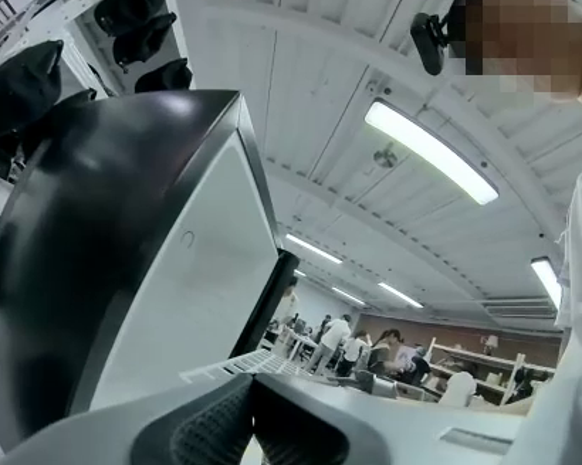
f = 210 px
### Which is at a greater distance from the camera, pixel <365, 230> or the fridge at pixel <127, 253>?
Pixel <365, 230>.

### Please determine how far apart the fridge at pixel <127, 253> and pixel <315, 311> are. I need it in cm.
Roughly 465.2 centimetres.

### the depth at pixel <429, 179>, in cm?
Roughly 217.3 centimetres.

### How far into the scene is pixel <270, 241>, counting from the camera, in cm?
Roughly 41.1 centimetres.

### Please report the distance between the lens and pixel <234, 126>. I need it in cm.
Roughly 16.5 centimetres.

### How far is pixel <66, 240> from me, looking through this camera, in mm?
Roughly 120 millimetres.

